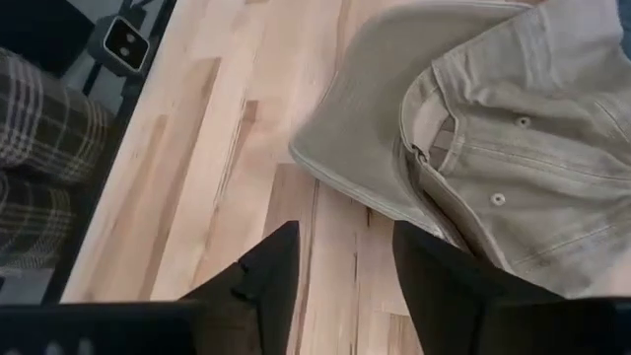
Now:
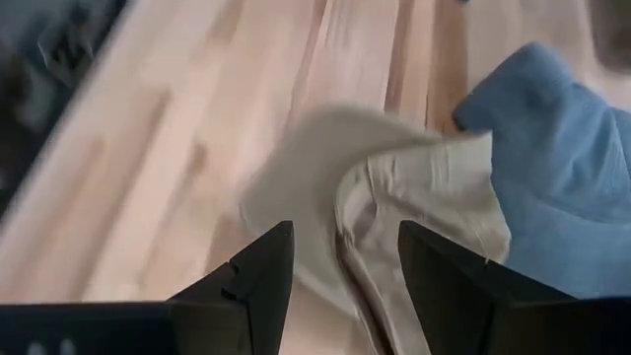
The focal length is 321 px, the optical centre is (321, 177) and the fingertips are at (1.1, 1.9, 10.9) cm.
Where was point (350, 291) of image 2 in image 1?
[428, 210]
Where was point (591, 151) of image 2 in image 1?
out of view
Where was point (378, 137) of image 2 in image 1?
[444, 31]
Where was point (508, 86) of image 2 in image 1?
out of view
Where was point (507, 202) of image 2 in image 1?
out of view
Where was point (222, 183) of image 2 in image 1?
[275, 132]
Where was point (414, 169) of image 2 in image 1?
[497, 57]
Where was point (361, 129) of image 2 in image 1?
[422, 28]
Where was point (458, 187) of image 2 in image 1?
[569, 68]
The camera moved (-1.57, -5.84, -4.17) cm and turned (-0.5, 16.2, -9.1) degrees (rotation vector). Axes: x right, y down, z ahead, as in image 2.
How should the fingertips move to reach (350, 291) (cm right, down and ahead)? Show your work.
In image 1: (428, 210)
Lens distortion: small
With the camera's turn undone = (428, 210) rotated by (0.5, -16.2, 9.1) degrees = (328, 214)
Disparity in y = 214 - 291 = -77 px
Pixels from centre = 214 - 177 = 37 px
Depth = (focal length * move down - pixels from centre * move ahead) / disparity = (321 * (-5.84) - 37 * (-4.17)) / (-77) = (-1874.64 - (-154.29)) / (-77) = -1720.35 / (-77) = 22.3 cm
Right of the camera = (x - centre x) * depth / focal length = (350 - 321) * 22.3 / 321 = 2.0 cm
Down from the camera = (y - centre y) * depth / focal length = (291 - 177) * 22.3 / 321 = 7.9 cm
Offset = (right, down, depth) - fingertips = (2.0, 7.9, 22.3) - (1.1, 1.9, 10.9) = (0.9, 6.0, 11.4) cm
Is that point where the fingertips would close? no
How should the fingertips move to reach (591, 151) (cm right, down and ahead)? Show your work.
In image 1: out of view, so can't triangulate
Depth by eye ≈ 25.1 cm
Right of the camera ≈ 21.4 cm
Down from the camera ≈ -2.1 cm
Offset = (right, down, depth) - fingertips = (21.4, -2.1, 25.1) - (1.1, 1.9, 10.9) = (20.3, -4.0, 14.2) cm
Is that point where the fingertips would close? no
